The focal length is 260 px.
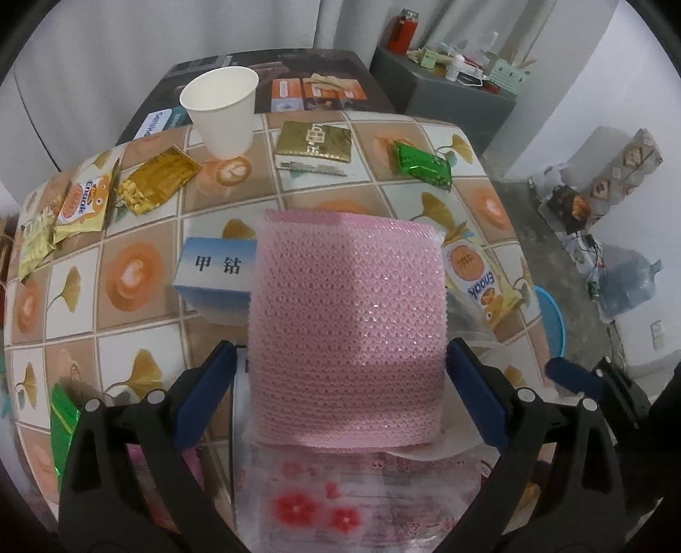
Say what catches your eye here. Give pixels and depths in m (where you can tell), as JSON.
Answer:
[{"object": "pink foam-mesh wrap", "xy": [347, 327]}, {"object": "green packet", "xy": [421, 165], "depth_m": 0.255}, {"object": "clear printed plastic bag", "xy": [353, 498]}, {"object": "blue box", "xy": [216, 272], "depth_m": 0.120}, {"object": "paper cup", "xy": [224, 110], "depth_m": 0.173}, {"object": "tiled table", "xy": [140, 272], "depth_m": 0.180}]

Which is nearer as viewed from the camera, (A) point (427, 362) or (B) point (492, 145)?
(A) point (427, 362)

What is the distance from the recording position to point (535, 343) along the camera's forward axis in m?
0.213

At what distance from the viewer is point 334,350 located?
0.317ft

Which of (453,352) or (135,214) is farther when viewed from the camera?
(135,214)

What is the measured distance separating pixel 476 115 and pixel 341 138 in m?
0.882

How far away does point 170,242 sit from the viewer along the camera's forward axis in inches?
7.72

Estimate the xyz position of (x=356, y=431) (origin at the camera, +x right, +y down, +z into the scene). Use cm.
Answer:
(0.6, 6.5, 9.2)

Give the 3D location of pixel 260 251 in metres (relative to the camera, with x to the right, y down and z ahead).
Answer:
(-0.034, -0.008, 0.104)

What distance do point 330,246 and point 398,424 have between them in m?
0.080

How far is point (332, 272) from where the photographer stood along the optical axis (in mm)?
104

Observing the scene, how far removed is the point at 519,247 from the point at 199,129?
0.380 m

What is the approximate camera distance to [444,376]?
0.328 feet

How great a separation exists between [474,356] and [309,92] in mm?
510

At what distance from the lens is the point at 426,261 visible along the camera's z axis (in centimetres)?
11.2

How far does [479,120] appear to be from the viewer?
80.9 cm

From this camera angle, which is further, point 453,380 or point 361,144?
point 361,144

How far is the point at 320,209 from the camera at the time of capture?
0.771 feet
